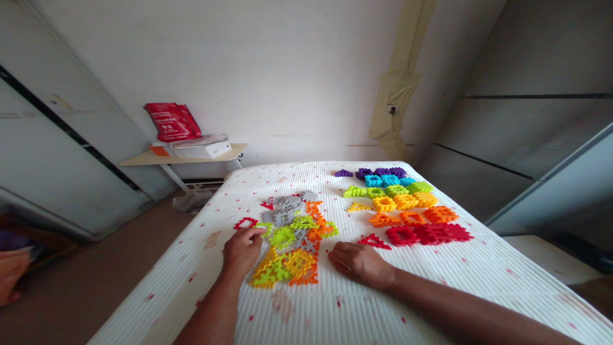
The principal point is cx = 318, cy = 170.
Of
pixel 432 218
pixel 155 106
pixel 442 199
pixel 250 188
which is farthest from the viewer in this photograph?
pixel 155 106

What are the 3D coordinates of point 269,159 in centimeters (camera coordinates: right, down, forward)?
(-52.1, -15.1, 159.9)

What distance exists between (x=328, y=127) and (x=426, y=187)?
1101mm

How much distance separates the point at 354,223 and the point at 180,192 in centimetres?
190.0

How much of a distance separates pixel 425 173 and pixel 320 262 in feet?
4.610

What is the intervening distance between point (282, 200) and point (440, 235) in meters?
0.431

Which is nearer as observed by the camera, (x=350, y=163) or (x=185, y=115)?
(x=350, y=163)

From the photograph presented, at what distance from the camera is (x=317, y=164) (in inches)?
29.72

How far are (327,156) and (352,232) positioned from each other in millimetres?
1180

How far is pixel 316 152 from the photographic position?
151.7 cm

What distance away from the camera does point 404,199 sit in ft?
1.465

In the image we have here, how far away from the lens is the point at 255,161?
145.4 cm

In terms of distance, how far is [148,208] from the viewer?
1.408 metres

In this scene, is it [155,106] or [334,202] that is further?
[155,106]

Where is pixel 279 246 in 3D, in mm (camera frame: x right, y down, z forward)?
(-93, 239, 357)

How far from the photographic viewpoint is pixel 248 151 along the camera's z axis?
4.668ft

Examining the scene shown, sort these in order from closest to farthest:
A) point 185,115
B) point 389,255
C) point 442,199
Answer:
point 389,255 → point 442,199 → point 185,115

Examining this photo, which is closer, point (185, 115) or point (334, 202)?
point (334, 202)

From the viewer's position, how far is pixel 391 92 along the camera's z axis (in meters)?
1.084

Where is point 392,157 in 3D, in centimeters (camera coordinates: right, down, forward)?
(71.2, -16.2, 145.4)

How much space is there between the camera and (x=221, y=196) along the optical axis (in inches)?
21.68

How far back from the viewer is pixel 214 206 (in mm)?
502

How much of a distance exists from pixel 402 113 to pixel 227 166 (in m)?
1.680
